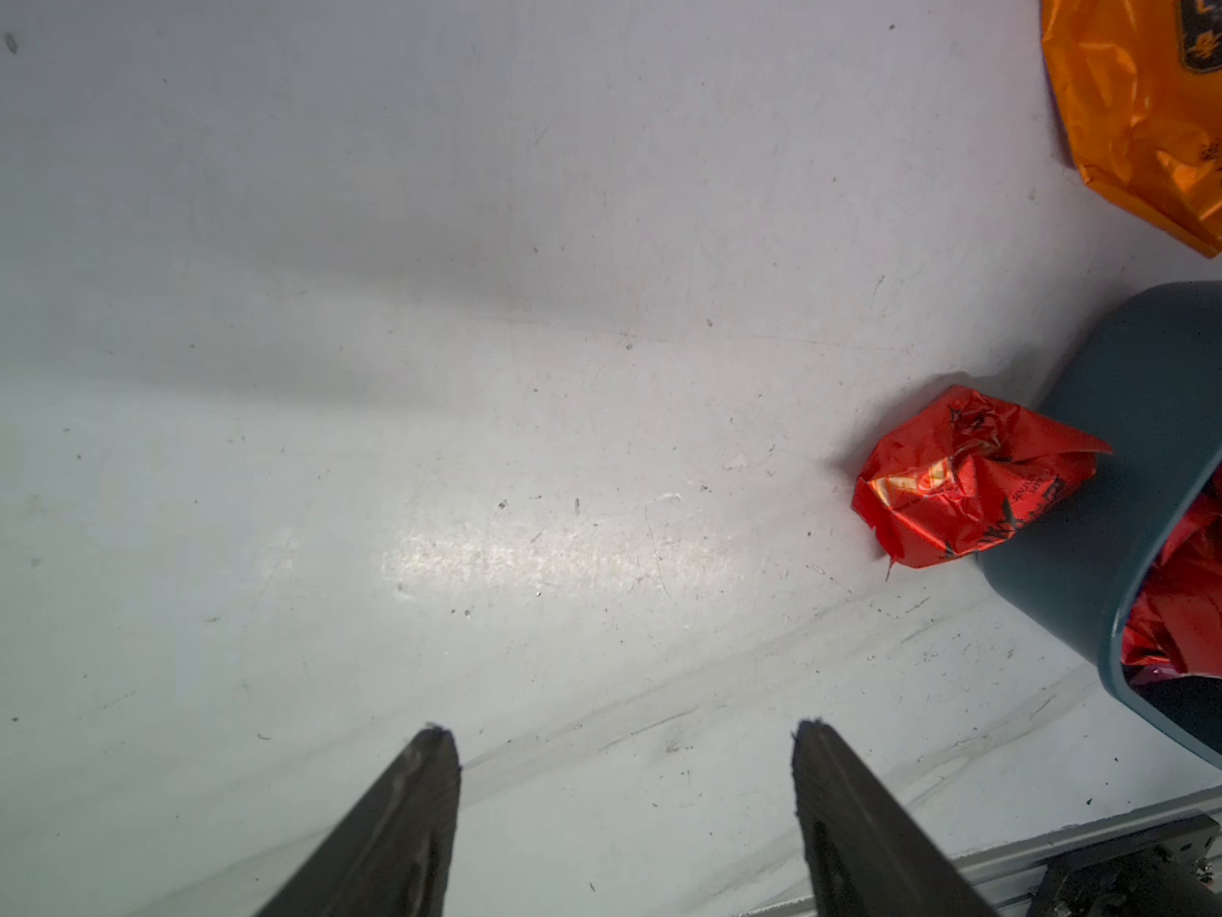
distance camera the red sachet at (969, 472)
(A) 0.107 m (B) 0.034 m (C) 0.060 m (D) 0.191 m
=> D
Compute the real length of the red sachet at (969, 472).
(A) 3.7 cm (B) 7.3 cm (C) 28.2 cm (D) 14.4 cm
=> B
